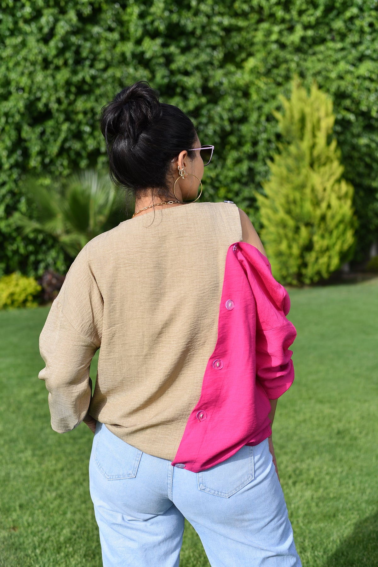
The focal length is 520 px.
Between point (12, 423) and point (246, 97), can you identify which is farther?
point (246, 97)

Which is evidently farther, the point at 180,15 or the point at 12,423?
the point at 180,15

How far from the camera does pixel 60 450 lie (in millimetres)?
3668

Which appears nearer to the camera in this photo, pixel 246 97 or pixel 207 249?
pixel 207 249

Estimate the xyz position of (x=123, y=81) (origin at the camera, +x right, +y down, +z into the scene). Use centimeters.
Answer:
(-121, -373, 960)

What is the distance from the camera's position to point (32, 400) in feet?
15.3

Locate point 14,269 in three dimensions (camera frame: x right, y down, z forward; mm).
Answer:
(-3360, -269, 9969)

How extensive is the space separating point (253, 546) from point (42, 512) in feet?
6.58

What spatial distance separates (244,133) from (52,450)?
27.2 ft

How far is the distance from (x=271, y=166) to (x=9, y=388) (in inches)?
269

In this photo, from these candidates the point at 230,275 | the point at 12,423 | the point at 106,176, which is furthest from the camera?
the point at 106,176

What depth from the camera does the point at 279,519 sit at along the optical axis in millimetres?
1221

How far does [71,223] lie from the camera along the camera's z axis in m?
9.00

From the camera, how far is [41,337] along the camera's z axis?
128 cm

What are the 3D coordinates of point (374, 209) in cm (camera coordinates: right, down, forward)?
(420, -167, 1177)

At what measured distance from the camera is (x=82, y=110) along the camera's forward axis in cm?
952

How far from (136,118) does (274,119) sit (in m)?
10.1

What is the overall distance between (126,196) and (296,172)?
9017mm

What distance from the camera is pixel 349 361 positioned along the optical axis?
549 centimetres

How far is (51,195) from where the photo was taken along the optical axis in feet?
30.5

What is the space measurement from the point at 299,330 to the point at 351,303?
202 centimetres

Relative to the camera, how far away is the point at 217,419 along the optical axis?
1240 millimetres

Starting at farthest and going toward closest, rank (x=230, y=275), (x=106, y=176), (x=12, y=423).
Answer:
1. (x=106, y=176)
2. (x=12, y=423)
3. (x=230, y=275)
